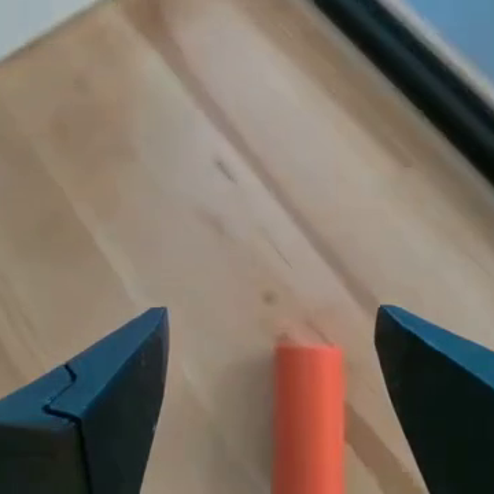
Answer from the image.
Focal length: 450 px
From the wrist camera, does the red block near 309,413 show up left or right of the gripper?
Right.
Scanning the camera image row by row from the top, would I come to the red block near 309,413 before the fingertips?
No.
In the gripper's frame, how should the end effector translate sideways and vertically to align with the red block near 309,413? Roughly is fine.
Right by 2 centimeters; down by 7 centimeters.
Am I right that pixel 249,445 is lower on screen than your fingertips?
Yes.
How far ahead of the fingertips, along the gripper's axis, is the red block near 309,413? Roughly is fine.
Roughly 5 centimeters.
